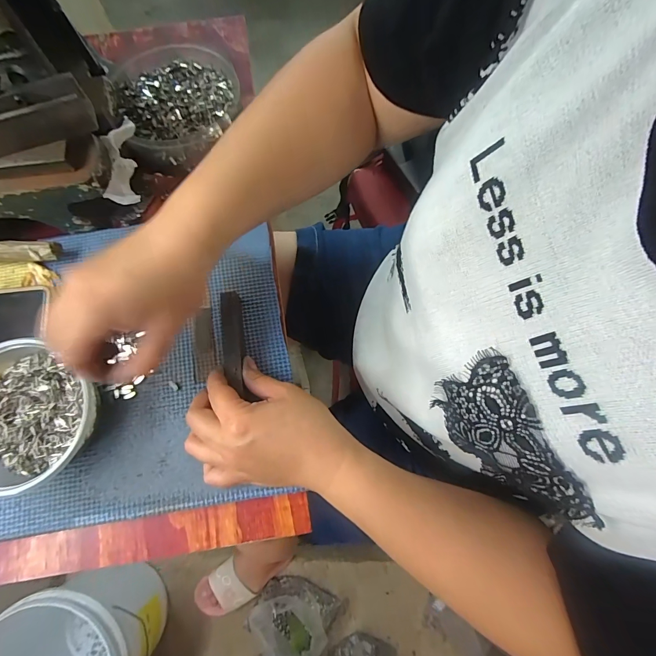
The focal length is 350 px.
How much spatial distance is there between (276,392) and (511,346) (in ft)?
0.538

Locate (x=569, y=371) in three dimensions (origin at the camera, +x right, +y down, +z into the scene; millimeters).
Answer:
(119, 22, 174)

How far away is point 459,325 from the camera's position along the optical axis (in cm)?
21.9

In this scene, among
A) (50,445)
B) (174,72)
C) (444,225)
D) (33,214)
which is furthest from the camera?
(174,72)

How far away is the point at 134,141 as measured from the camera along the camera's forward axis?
340 millimetres

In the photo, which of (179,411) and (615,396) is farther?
(179,411)

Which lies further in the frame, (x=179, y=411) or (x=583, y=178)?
(x=179, y=411)

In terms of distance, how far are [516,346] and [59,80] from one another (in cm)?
37.7

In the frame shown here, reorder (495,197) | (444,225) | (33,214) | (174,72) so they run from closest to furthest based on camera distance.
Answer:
(495,197) → (444,225) → (33,214) → (174,72)

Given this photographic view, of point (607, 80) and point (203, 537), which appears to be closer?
point (607, 80)

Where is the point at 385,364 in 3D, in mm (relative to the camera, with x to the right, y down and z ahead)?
(58, 38, 352)

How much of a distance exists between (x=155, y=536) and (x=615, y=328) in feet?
1.127

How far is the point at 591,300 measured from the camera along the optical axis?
17.2cm

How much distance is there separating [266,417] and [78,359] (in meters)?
0.124

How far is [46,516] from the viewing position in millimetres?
269

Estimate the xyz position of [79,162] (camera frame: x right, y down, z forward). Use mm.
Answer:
(-211, -139, 292)

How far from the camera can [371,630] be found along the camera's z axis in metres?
0.791

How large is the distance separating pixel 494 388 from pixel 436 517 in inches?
4.43

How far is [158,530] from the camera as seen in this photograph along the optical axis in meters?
0.277

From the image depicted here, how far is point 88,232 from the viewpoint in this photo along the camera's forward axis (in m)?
0.350

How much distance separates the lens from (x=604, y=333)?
0.541ft

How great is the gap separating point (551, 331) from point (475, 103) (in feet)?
0.480

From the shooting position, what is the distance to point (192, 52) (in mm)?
395
